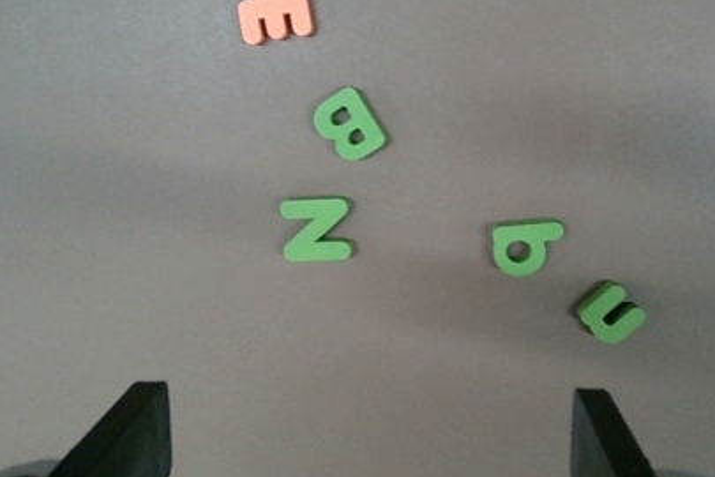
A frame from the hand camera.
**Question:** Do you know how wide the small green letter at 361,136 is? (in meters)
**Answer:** 0.024 m

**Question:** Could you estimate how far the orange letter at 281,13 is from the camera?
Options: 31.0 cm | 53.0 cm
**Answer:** 31.0 cm

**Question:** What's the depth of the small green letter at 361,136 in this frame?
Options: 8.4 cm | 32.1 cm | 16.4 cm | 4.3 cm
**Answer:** 32.1 cm

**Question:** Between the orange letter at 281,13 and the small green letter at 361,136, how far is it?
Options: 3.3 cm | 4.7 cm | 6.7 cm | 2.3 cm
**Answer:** 6.7 cm

